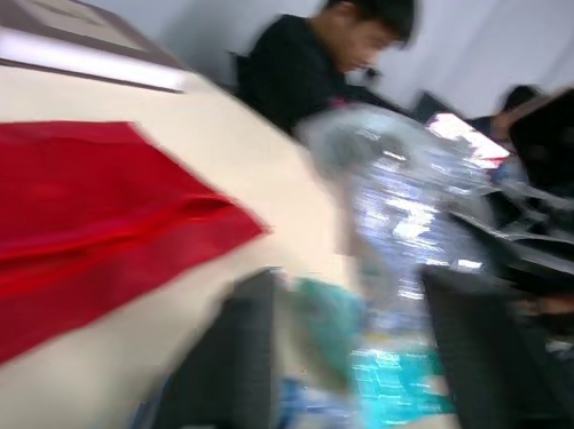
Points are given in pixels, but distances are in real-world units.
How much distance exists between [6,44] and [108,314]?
352 mm

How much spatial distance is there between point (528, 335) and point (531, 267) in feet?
0.281

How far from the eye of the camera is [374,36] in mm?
967

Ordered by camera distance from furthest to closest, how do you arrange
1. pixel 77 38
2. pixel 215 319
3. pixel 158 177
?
pixel 77 38
pixel 158 177
pixel 215 319

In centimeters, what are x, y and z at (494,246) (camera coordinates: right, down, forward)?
(6.9, 1.1, 14.5)

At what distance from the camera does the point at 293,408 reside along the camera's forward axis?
0.221m

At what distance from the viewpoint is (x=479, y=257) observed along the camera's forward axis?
0.466 ft

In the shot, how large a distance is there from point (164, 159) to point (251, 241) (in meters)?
0.110

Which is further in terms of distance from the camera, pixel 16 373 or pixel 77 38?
pixel 77 38

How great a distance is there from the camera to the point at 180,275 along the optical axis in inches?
10.81

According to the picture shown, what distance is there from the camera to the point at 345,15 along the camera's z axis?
970 millimetres

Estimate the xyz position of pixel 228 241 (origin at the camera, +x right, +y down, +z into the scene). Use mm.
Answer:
(-43, 21, 335)

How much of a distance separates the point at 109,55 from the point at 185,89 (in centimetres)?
12.5

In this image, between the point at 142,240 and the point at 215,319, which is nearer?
the point at 215,319

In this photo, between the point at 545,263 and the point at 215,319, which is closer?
the point at 215,319

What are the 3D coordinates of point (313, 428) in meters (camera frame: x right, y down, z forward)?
(0.013, 0.107, 0.218)

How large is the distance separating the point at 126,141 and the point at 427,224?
320 mm

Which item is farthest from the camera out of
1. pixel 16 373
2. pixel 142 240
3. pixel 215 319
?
pixel 142 240

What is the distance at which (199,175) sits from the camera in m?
0.422

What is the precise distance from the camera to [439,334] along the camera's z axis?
86 millimetres

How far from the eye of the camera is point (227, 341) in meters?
0.071

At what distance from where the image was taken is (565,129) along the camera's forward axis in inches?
6.75

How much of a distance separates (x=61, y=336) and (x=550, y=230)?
204mm
